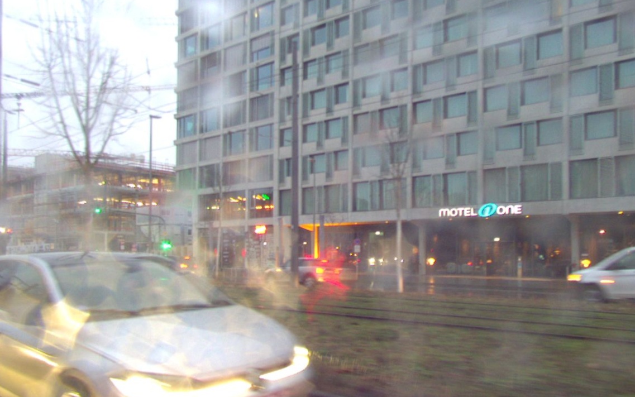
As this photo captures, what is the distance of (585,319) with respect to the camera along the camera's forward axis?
10716mm

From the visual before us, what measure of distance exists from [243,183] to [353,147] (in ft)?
53.2

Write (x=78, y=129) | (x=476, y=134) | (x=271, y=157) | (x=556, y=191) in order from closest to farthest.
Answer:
(x=78, y=129) → (x=556, y=191) → (x=476, y=134) → (x=271, y=157)

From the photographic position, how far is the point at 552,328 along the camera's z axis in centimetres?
938

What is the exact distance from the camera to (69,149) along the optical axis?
1068cm

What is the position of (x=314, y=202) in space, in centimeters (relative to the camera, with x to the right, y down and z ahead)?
(-24, 35, 4936)

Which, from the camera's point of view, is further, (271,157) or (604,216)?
(271,157)

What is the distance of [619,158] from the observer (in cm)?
3407

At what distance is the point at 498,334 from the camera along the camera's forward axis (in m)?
8.73

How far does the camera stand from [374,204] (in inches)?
1774

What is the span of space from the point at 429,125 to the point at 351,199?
8.82 metres

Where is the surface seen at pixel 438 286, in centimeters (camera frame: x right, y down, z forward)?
(752, 535, 3450)

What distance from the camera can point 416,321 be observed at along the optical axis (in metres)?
10.4

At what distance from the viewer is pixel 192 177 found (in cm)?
6474

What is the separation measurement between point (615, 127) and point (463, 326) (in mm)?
29767

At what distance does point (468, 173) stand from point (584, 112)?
27.5 ft

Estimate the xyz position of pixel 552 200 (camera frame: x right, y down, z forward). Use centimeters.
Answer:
(1513, 16, 3601)

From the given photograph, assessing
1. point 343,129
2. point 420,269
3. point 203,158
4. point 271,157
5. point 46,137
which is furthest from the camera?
point 203,158

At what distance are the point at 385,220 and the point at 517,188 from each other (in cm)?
1070

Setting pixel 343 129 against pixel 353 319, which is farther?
pixel 343 129

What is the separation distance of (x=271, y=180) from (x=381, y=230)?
14259 millimetres

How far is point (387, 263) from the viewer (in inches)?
2255
